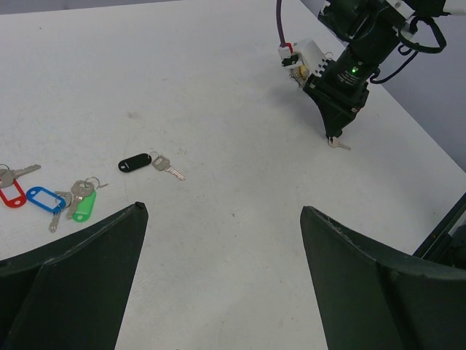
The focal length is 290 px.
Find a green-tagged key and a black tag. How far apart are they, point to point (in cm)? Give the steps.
Green-tagged key: at (81, 215), depth ≈ 35.6 cm
Black tag: at (129, 164), depth ≈ 40.6 cm
Offset across the image ≈ 7.9 cm
Depth offset = 40.6 − 35.6 = 5.0 cm
Distance = √(offset across the image² + depth offset²) = √(7.9² + 5.0²) = 9.3 cm
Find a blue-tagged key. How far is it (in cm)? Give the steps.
Position in the image: (44, 198)
Edges: (28, 191), (63, 208)
Apparent size = √((63 − 28)² + (208 − 191)²) = 39 px
True size ≈ 4.8 cm
Distance = focal length × true size / apparent size = 290 × 4.8 / 39 = 35.7 cm
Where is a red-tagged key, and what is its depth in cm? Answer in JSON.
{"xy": [13, 197], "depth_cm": 34.1}
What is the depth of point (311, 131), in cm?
56.5
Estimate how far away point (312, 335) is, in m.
0.38
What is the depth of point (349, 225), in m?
0.48
